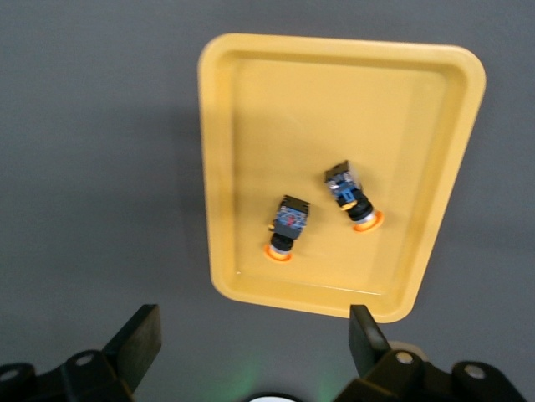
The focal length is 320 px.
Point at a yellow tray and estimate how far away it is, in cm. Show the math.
Pixel: (242, 109)
Opposite edges: (204, 171), (452, 186)
Size in pixels = √((452 − 204)² + (186 − 171)²) = 248 px
Real size ≈ 26.9 cm
Distance = focal length × real size / size in pixels = 320 × 26.9 / 248 = 34.7 cm
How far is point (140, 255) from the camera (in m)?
0.485
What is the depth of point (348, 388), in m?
0.085
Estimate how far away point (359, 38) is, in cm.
30.9
